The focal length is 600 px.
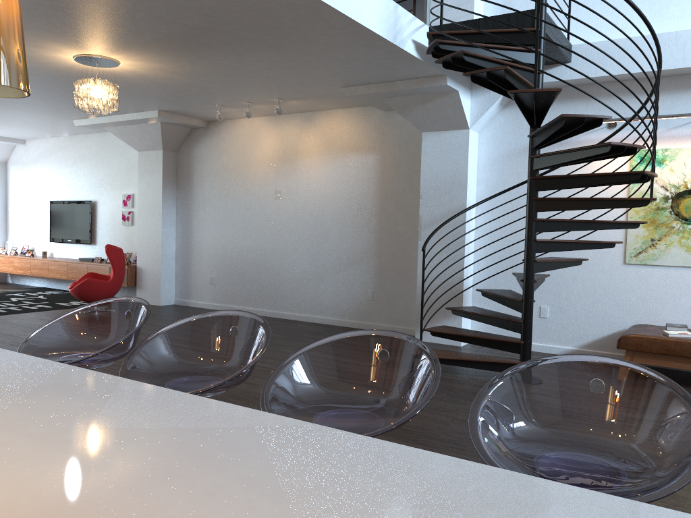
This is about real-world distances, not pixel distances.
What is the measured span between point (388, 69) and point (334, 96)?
1412 mm

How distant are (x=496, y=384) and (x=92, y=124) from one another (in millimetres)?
9450

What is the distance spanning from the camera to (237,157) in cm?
924

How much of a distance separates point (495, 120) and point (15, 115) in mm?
7424

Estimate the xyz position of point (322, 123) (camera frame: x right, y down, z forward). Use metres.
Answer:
(-0.33, -1.90, 8.38)

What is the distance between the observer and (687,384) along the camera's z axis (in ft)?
18.1

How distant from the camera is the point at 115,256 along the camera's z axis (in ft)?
29.2

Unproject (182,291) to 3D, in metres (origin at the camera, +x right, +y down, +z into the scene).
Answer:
(-2.71, 0.54, 9.96)

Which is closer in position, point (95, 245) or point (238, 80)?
point (238, 80)

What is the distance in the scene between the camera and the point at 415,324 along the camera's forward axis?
7.70 m

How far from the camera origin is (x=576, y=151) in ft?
15.9

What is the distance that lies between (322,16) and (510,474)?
421 cm

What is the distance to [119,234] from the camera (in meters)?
10.8

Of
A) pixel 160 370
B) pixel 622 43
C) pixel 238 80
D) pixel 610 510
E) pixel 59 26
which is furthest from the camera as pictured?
pixel 238 80

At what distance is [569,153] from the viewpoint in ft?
16.1

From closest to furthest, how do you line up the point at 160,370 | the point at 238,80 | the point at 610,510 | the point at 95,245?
the point at 610,510 → the point at 160,370 → the point at 238,80 → the point at 95,245

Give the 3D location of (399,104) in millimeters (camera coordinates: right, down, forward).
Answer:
(640, -1825, 7052)

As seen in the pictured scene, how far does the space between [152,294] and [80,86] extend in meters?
4.62

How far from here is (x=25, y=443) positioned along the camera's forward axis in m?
1.28

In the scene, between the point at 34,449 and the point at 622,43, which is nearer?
the point at 34,449

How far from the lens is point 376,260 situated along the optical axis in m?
7.98

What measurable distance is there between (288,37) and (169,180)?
5.27 meters

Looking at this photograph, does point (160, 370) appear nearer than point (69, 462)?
No
